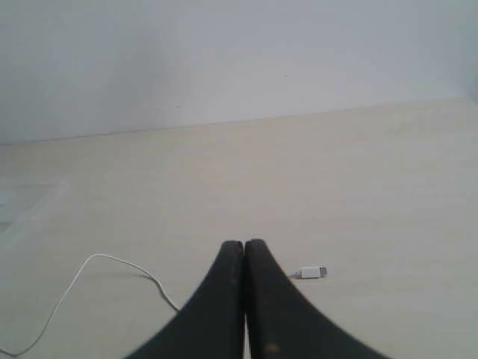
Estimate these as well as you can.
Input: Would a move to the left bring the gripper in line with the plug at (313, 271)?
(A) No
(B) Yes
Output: A
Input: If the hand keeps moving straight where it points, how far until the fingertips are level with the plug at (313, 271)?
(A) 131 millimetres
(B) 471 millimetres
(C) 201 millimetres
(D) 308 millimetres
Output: C
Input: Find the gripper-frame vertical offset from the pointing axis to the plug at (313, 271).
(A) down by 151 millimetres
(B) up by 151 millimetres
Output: A
